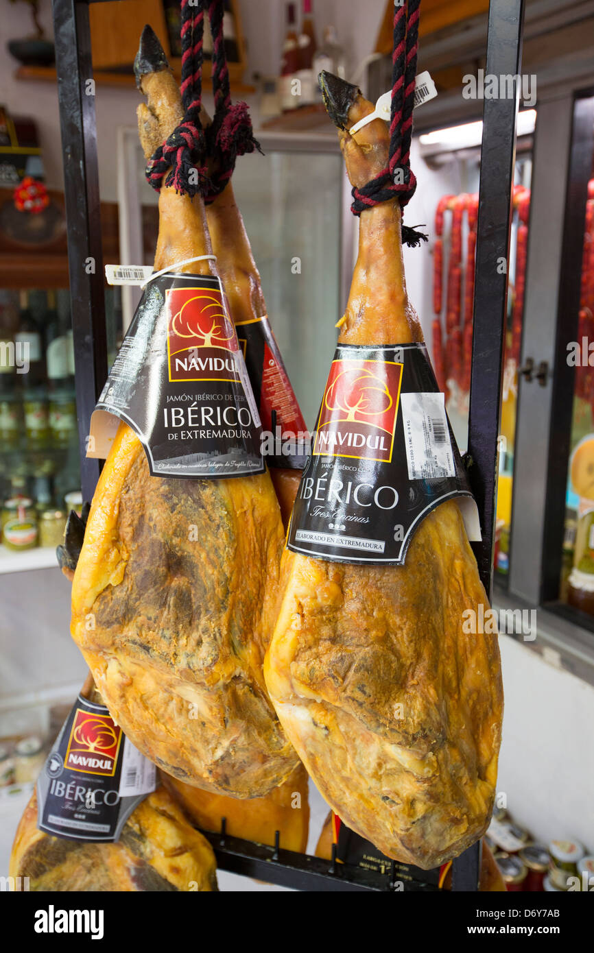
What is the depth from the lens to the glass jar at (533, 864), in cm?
191.2
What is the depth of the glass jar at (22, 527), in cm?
262.5
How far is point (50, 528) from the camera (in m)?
2.65
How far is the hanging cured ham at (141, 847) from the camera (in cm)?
92.6
